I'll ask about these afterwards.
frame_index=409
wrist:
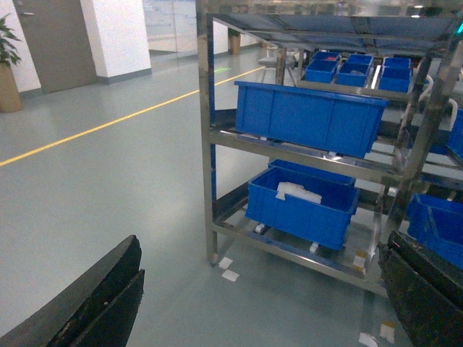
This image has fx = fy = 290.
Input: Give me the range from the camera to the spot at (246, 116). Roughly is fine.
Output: 1025mm
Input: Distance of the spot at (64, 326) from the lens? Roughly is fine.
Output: 62mm
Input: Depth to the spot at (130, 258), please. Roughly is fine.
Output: 89mm
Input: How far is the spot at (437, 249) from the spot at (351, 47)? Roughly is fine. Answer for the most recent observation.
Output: 841mm
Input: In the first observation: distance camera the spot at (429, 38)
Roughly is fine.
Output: 862mm
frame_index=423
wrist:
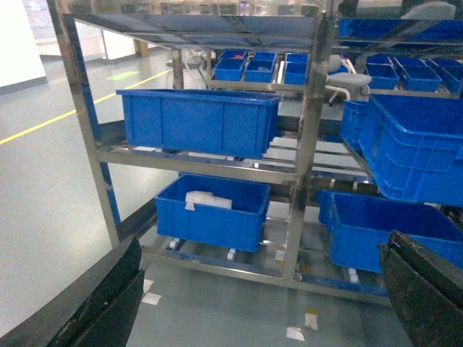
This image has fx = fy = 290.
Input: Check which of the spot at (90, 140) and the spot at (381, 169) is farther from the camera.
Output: the spot at (90, 140)
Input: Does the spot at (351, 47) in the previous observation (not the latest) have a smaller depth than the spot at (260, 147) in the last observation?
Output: no
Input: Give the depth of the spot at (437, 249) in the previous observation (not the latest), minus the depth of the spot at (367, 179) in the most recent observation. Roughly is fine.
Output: 206mm
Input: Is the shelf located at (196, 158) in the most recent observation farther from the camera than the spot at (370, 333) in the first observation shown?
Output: no
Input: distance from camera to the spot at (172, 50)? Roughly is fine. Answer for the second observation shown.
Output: 1434mm
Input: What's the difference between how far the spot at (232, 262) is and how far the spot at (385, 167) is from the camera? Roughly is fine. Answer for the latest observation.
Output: 391mm
